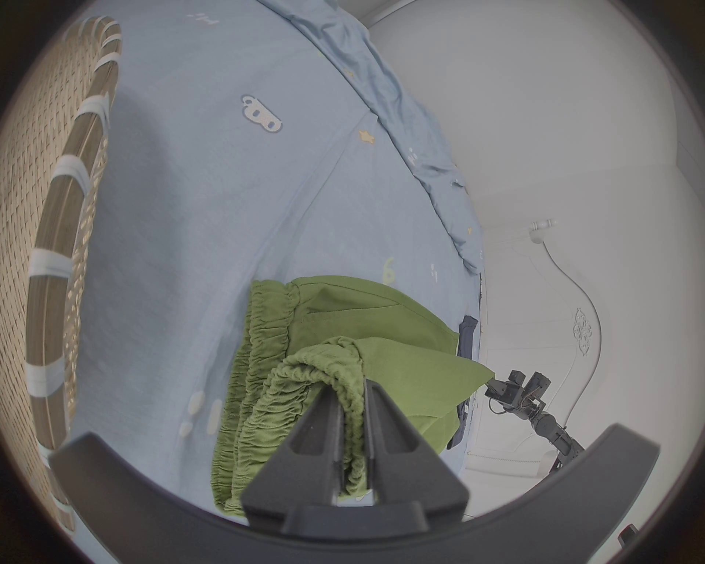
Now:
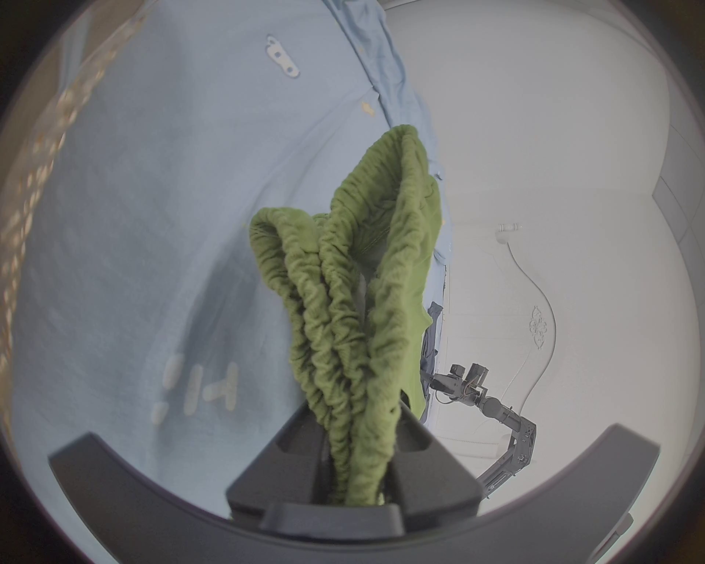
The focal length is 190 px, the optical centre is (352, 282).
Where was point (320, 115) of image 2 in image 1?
[309, 164]
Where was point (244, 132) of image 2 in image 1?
[234, 208]
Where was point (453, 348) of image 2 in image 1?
[496, 360]
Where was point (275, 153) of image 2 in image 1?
[266, 218]
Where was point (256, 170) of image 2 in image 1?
[249, 240]
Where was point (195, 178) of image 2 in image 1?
[199, 261]
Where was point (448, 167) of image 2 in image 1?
[470, 170]
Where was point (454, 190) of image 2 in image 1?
[481, 191]
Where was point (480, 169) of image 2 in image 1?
[503, 166]
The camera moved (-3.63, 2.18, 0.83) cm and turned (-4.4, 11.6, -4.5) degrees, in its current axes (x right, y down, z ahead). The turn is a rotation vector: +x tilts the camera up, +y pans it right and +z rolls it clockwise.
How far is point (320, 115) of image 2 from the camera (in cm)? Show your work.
Same point in image 1: (309, 164)
Lens distortion: too large to triangulate
Estimated depth ~ 14.6 cm
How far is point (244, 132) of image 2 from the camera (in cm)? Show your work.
Same point in image 1: (234, 208)
Lens distortion: too large to triangulate
Estimated depth ~ 8.6 cm
